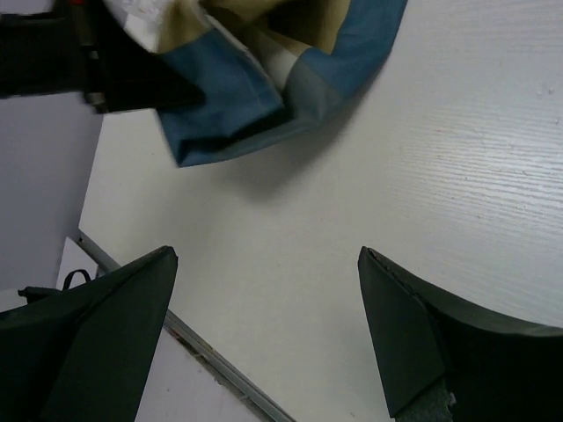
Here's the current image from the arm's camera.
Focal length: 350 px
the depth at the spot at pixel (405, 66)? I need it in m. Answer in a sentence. The estimated depth of the spot at pixel (405, 66) from the camera is 0.302 m.
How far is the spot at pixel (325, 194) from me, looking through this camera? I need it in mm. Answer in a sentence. The distance from the camera to the spot at pixel (325, 194) is 345 mm.
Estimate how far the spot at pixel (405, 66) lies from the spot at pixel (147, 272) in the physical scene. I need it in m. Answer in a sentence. The spot at pixel (147, 272) and the spot at pixel (405, 66) sit about 0.285 m from each other.
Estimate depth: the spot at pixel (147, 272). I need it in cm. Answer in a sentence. Looking through the camera, the spot at pixel (147, 272) is about 11.8 cm away.
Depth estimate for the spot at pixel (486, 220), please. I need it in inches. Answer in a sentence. In camera coordinates, the spot at pixel (486, 220) has a depth of 9.8 in.
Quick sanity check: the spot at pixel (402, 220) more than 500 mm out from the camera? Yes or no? No
